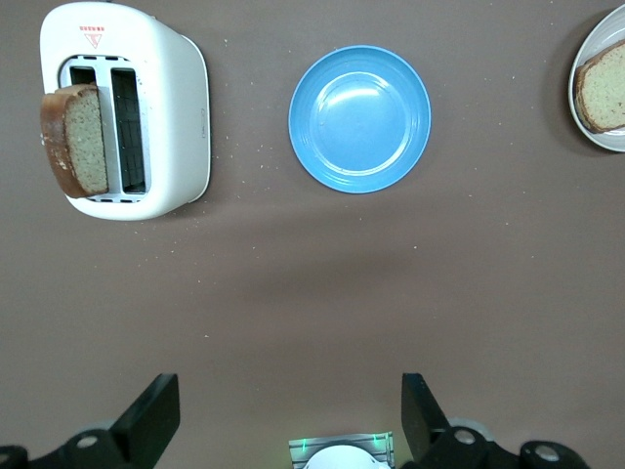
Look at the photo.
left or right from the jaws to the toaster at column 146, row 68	Left
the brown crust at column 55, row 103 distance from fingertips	0.33 metres
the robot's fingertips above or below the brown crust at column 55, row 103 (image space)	Below
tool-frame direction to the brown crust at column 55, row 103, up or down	Up
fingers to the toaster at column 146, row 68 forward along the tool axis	0.24 metres
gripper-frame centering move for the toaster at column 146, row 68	Left: 0.16 metres, then up: 0.21 metres
